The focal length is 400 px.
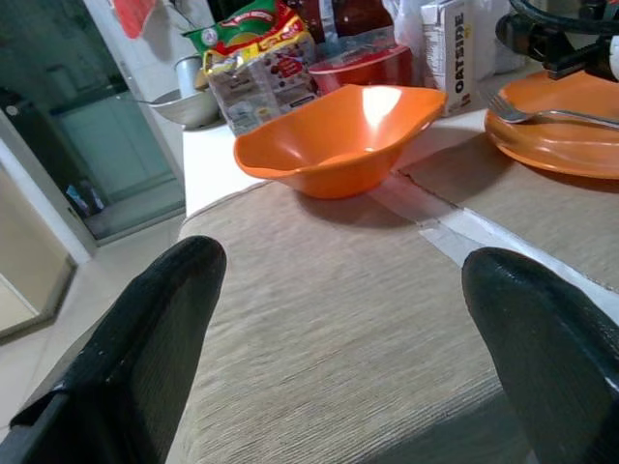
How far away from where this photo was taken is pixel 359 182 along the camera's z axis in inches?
13.18

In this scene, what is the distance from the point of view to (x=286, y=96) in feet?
1.712

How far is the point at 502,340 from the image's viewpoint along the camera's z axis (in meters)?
0.083

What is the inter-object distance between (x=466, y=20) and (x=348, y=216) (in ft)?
0.863

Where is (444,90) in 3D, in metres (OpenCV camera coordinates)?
(0.151, -0.160, 0.441)

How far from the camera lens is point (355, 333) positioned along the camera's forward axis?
225mm

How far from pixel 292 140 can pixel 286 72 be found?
0.431ft

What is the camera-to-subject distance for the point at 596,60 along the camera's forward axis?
0.259 m

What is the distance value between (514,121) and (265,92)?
303 mm

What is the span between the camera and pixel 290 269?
0.295 meters

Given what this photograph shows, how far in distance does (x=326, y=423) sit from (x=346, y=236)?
0.155 m

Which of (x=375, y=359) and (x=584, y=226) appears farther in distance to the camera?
(x=584, y=226)

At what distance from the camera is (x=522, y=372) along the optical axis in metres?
0.077

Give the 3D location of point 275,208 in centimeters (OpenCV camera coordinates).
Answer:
(-3.5, -2.3, 38.5)

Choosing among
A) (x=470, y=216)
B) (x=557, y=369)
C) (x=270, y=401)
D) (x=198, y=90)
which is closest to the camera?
(x=557, y=369)

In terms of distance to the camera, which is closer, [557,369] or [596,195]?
[557,369]

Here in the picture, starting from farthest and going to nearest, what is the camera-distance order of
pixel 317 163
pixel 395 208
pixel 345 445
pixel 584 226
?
pixel 317 163
pixel 395 208
pixel 584 226
pixel 345 445

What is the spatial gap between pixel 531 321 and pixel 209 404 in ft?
0.602

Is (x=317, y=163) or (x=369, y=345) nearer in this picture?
(x=369, y=345)

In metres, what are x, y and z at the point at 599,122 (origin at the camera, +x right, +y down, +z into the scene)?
(0.246, -0.093, 0.331)

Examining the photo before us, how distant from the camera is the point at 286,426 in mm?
188

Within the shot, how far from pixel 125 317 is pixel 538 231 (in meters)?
0.259

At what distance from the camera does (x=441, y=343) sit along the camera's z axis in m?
0.204
